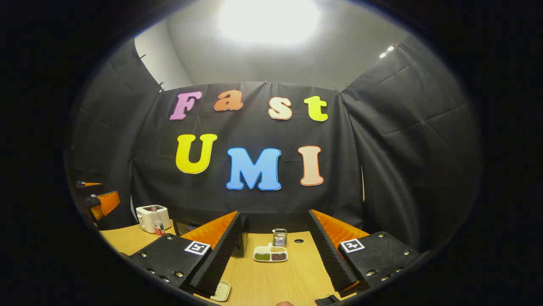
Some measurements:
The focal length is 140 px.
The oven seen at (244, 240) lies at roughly forty-seven centimetres from the camera.
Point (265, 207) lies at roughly eighty centimetres from the camera.
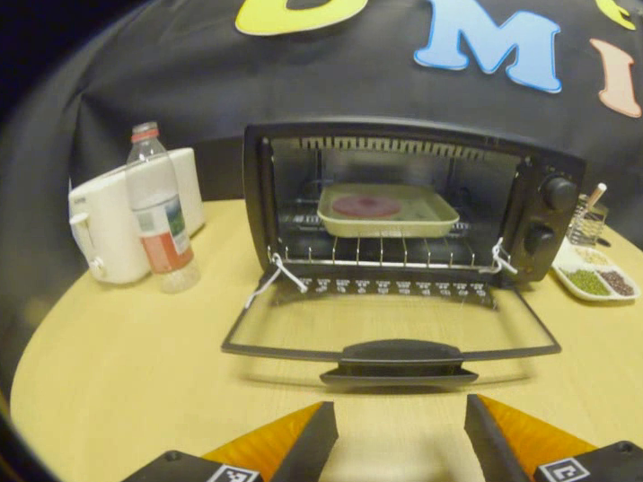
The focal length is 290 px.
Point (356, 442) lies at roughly fifteen centimetres from the camera.
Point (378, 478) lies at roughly twelve centimetres from the camera.
